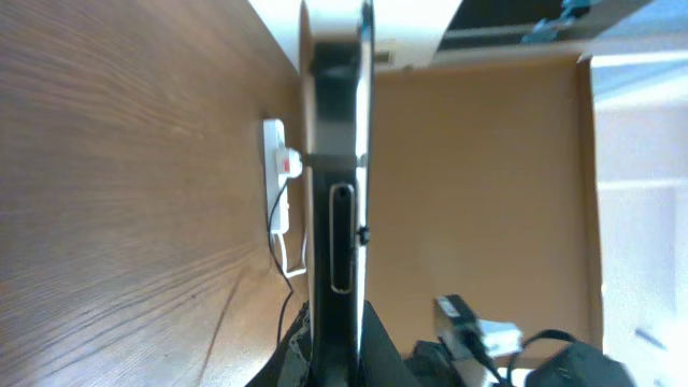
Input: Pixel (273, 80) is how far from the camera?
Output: 70.8 cm
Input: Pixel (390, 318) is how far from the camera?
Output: 100.3 cm
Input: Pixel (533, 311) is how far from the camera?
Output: 96.3 cm
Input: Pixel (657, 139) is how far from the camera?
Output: 207.0 cm
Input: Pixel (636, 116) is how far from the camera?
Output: 207.4 cm
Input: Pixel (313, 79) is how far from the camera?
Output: 5.5 cm
